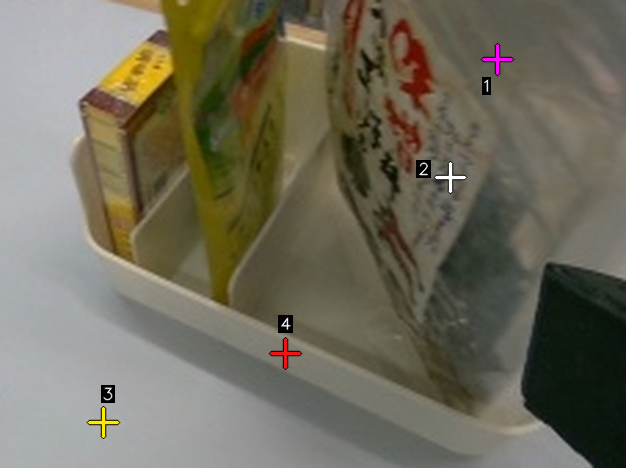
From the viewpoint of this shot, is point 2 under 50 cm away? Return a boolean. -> true
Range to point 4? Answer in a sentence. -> The range from the camera to point 4 is 26.7 cm.
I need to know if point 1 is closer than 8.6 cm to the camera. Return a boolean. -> false
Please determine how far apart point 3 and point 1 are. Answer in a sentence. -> The estimated distance from point 1 to point 3 is 22.7 cm.
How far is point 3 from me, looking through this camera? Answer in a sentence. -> Looking through the camera, point 3 is about 27.2 cm away.
